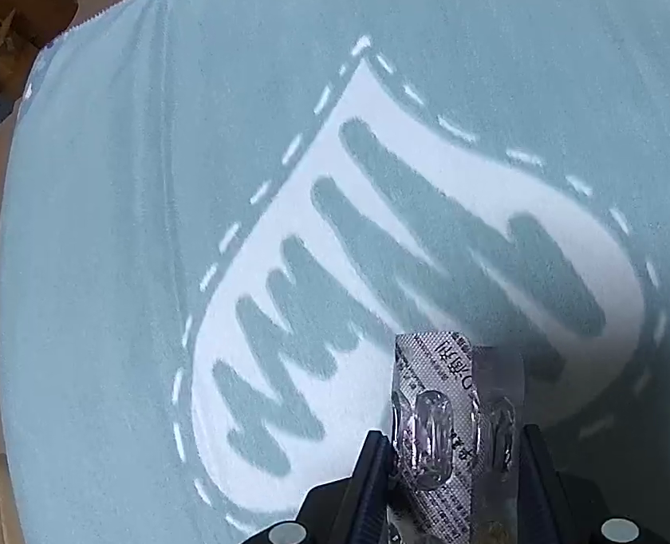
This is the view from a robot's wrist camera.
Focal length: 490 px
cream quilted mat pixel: not visible
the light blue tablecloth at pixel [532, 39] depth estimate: 0.160 m
